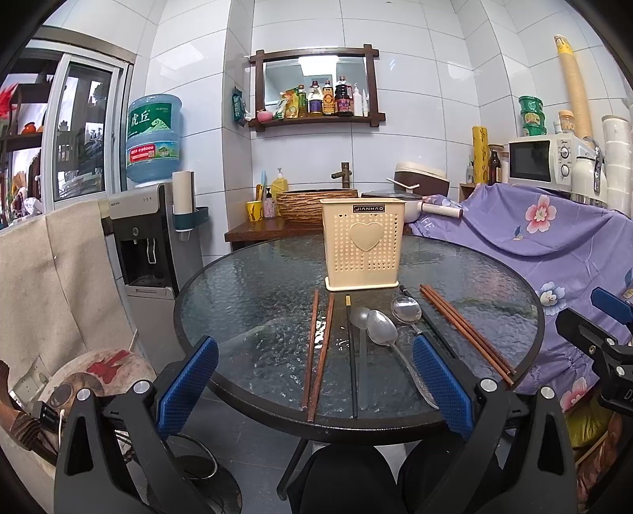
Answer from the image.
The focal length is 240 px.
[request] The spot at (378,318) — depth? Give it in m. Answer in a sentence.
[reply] The estimated depth of the spot at (378,318) from the camera is 0.292 meters.
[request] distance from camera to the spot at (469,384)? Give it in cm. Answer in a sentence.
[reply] In camera coordinates, the spot at (469,384) has a depth of 6.6 centimeters.
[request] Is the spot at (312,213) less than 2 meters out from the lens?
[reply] yes
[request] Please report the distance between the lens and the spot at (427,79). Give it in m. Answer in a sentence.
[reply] The depth of the spot at (427,79) is 1.059 meters.
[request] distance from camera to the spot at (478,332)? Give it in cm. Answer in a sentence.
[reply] The z-distance from the camera to the spot at (478,332) is 26.5 centimeters.
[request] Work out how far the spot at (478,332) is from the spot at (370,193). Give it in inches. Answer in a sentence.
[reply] As the crow flies, the spot at (478,332) to the spot at (370,193) is 33.8 inches.
